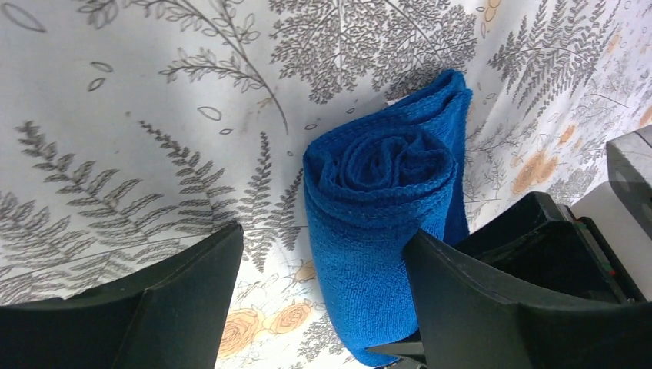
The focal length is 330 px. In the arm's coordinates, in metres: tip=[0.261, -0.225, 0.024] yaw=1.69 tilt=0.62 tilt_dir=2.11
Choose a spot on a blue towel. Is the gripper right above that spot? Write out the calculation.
Blue towel: pixel (384, 165)
Spot straight below the gripper: (321, 231)
Gap right in the image ≈ 0.029 m
Gap up in the image ≈ 0.028 m
Image right, in the arm's axes = (cos(yaw), sin(yaw)) = (cos(1.69), sin(1.69)) = (-0.119, 0.993)
Image up, in the arm's axes = (-sin(yaw), cos(yaw)) = (-0.993, -0.119)
Move = gap right · image right + gap up · image up = 0.029 · (-0.119, 0.993) + 0.028 · (-0.993, -0.119) = (-0.031, 0.025) m
Goal = tip + move = (0.261, -0.225) + (-0.031, 0.025) = (0.230, -0.200) m
Length of the move = √((-0.031)² + 0.025²) = 0.040 m
Lined up (within 0.02 m)? 0.040 ≥ 0.02, so no
